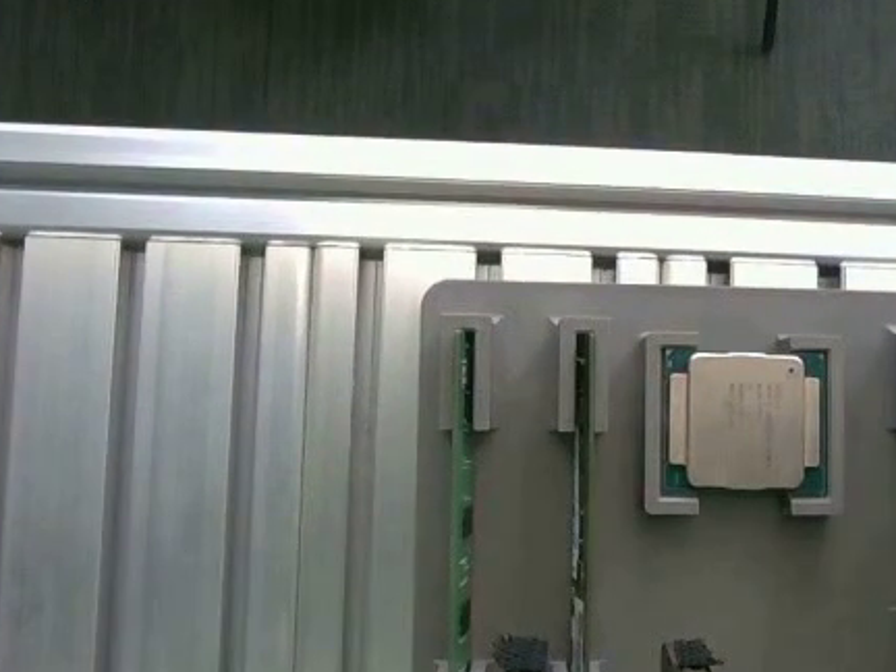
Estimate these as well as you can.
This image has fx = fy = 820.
(1) gripper aperture needed for the square silver processor chip located at [743, 397]?
Solution: ~3.8 cm
(2) Distance of the square silver processor chip located at [743, 397] from the lens?
Solution: ~26.1 cm
